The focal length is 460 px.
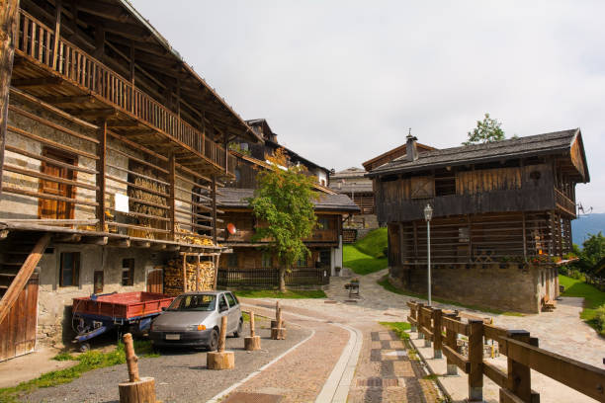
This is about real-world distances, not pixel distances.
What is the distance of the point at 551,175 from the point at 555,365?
27.2m

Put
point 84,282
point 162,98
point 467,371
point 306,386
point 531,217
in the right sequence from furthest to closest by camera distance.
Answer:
point 531,217, point 162,98, point 84,282, point 306,386, point 467,371

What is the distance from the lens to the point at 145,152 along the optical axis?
18.4m

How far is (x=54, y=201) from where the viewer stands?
13828 mm

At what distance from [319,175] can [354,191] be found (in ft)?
16.0

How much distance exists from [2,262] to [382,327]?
1370 cm

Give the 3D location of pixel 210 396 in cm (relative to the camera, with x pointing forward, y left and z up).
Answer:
(729, 146, -309)

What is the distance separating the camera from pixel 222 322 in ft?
33.3

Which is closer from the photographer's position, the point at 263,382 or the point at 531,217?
the point at 263,382

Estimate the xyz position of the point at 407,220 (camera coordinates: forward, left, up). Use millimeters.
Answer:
(31828, -7275, -1332)

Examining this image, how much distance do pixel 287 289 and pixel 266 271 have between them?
1.97 m

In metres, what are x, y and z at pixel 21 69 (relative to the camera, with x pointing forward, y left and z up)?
(10.94, 6.68, 3.13)

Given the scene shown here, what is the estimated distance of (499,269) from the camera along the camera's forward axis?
28.9 m

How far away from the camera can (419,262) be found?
3127 centimetres

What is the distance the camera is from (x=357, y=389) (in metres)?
7.71

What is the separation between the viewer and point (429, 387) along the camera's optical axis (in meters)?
7.46

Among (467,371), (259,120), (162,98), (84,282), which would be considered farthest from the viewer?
(259,120)

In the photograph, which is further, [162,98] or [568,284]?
[568,284]

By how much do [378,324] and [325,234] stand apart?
1770cm

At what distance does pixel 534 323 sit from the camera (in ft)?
81.0

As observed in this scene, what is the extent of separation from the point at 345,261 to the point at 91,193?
101ft

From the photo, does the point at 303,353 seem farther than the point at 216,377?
Yes

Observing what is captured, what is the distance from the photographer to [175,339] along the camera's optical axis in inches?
461
